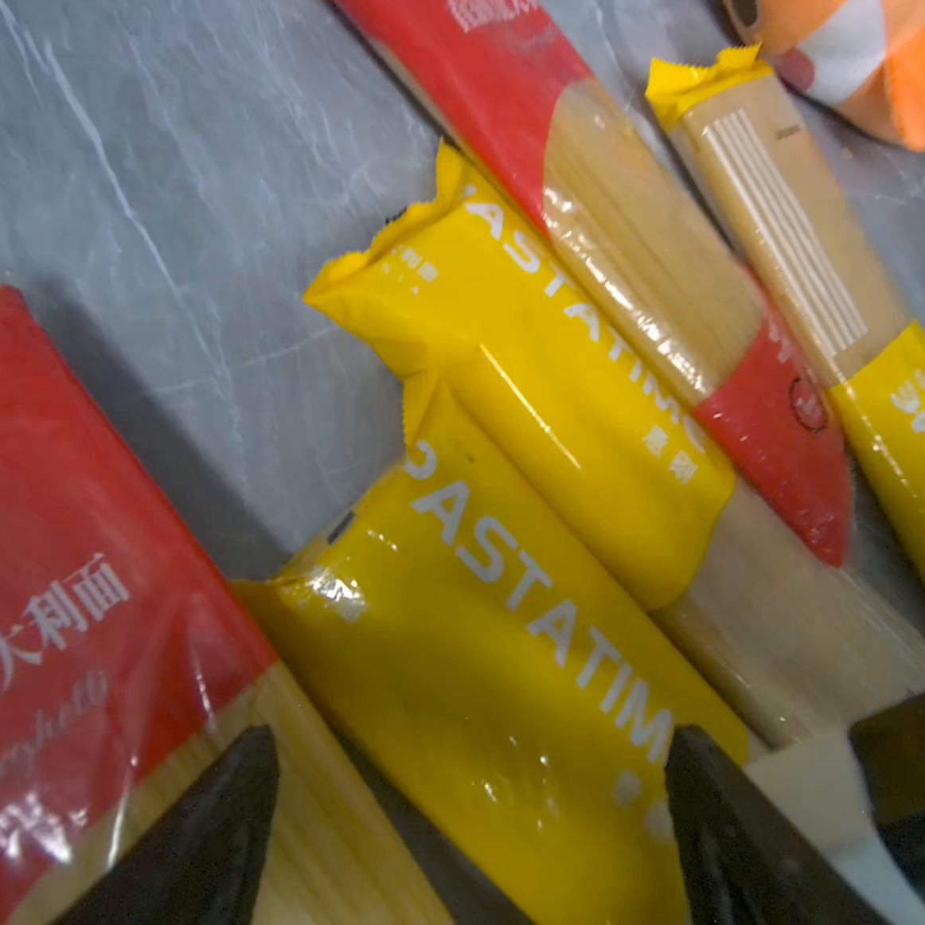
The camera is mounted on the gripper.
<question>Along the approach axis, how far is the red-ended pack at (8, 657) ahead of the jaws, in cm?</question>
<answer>Estimated 1.7 cm.</answer>
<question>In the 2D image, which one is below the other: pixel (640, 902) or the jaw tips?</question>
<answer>Pixel (640, 902) appears below the jaw tips in the 2D image.</answer>
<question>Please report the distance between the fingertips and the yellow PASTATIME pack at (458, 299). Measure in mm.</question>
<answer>The gap is 120 mm.</answer>
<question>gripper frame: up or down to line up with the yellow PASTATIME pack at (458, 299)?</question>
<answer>You'd move up.</answer>
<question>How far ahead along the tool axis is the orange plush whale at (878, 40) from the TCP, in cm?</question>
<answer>25.6 cm ahead.</answer>
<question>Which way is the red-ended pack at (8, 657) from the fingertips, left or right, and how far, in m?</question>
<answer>I'd say 0.093 m left.</answer>
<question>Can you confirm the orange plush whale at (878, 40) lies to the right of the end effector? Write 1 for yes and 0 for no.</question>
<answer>1</answer>
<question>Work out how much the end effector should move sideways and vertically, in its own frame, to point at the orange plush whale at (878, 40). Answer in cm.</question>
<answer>Move the gripper 20.1 cm right and 14.0 cm up.</answer>
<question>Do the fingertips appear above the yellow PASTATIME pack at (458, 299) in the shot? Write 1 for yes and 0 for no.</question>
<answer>0.</answer>
